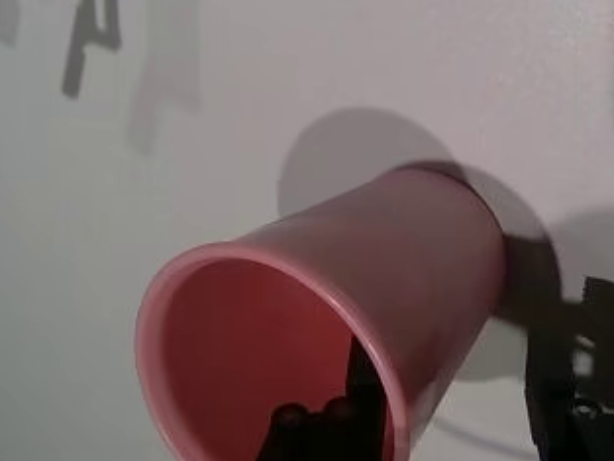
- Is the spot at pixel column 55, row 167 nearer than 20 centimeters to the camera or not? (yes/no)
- No
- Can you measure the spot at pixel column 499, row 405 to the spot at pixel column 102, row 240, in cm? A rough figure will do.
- The distance is about 16 centimeters.
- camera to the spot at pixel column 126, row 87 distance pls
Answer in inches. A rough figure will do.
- Depth: 11 inches.
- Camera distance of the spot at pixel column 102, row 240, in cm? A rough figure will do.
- 31 centimeters.
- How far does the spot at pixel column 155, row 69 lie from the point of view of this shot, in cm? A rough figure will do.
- The depth is 27 centimeters.
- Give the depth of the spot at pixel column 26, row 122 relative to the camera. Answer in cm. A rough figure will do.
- I'd estimate 31 centimeters.
